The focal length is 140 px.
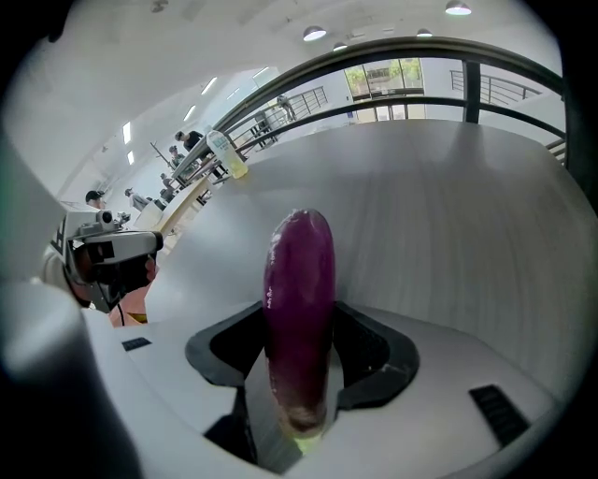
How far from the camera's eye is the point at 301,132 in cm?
415.9

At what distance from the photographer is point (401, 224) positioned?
145 millimetres

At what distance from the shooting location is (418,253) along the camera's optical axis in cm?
11.8

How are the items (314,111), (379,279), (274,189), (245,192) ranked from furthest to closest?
(314,111), (245,192), (274,189), (379,279)

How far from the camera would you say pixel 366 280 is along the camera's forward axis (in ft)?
0.417

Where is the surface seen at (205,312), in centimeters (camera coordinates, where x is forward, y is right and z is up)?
(18.2, -15.2, -12.9)

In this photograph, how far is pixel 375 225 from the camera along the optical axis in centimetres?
15.9

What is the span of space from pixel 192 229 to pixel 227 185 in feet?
0.708

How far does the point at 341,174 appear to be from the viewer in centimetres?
24.8

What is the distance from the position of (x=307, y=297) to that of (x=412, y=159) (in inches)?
11.37

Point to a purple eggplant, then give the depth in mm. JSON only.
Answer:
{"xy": [299, 272], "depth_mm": 77}

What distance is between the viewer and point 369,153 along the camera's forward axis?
25.6cm

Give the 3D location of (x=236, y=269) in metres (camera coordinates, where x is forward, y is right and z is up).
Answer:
(0.209, -0.101, -0.061)

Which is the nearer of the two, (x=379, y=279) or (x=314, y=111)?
(x=379, y=279)

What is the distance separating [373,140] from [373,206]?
0.759ft

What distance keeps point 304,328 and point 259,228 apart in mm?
200

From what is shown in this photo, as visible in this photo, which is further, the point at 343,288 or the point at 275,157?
the point at 275,157

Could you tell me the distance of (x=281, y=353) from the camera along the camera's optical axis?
0.236 feet
